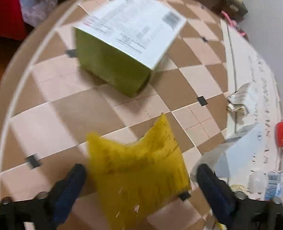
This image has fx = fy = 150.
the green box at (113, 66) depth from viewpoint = 9.6 cm
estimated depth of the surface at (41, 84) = 10.9 cm
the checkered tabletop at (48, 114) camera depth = 10.7 cm
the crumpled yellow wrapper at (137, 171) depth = 11.9 cm
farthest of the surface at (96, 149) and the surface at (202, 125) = the surface at (202, 125)
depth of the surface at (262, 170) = 17.7 cm
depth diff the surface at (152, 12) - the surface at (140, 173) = -3.1 cm
